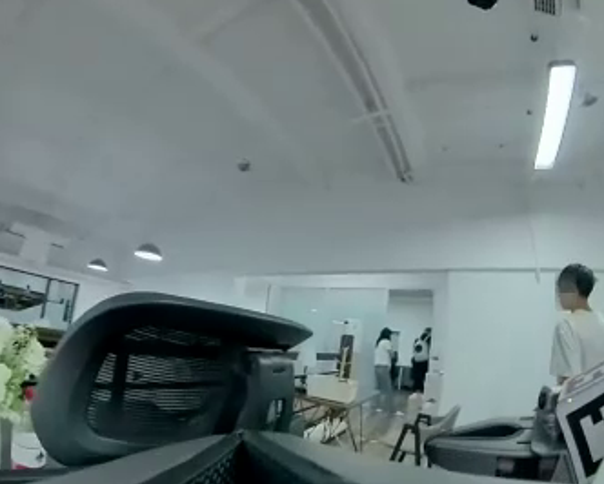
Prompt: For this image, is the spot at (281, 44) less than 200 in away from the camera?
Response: Yes

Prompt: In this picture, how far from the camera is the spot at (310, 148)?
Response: 3509 mm

